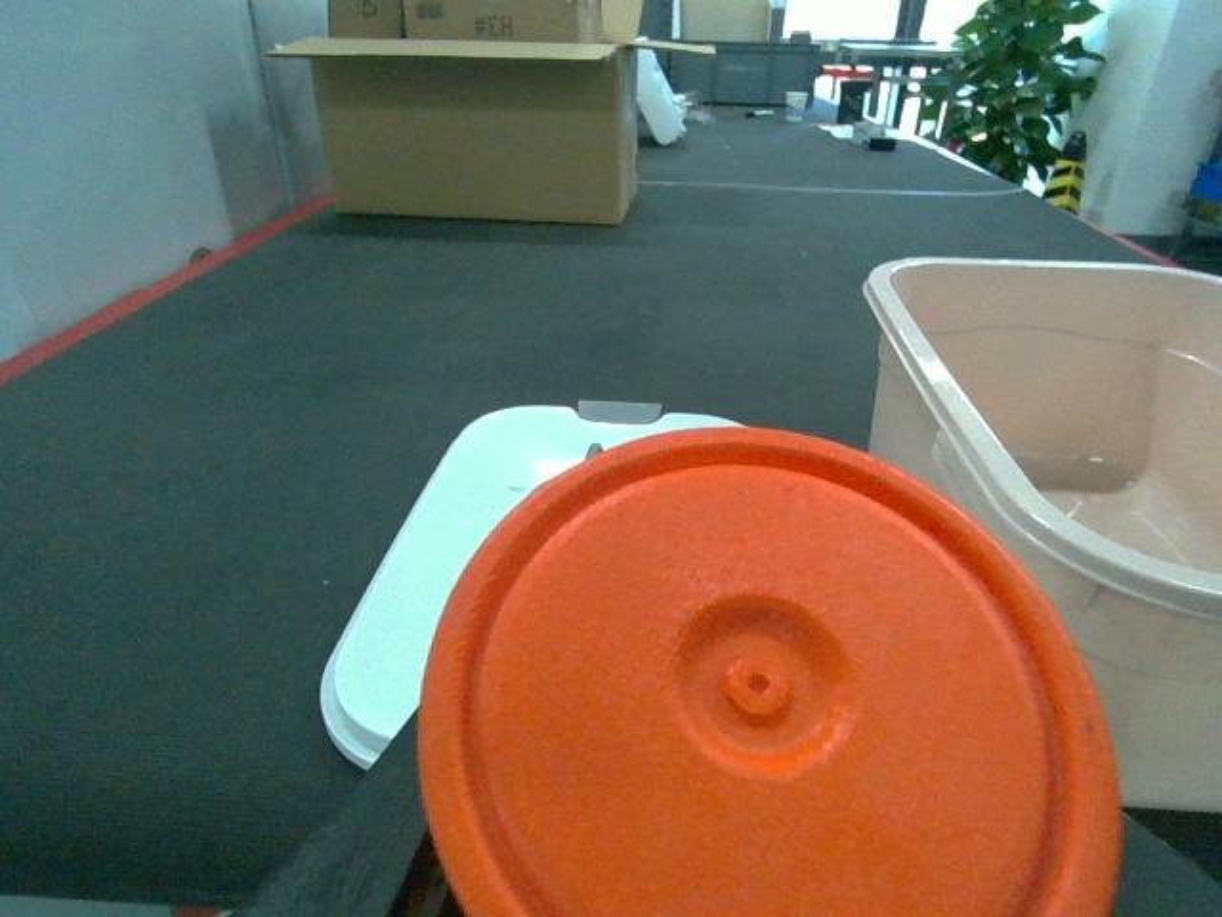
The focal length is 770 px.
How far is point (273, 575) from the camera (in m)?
0.454
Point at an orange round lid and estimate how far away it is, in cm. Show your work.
Location: (739, 677)
Edge pixels: (426, 673), (1085, 673)
Apparent size = 1085 - 426 = 659 px
Physical size ≈ 5.5 cm
Depth = focal length · physical size / apparent size = 770 · 5.5 / 659 = 6.4 cm
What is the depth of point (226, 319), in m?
0.819
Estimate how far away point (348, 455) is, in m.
0.578
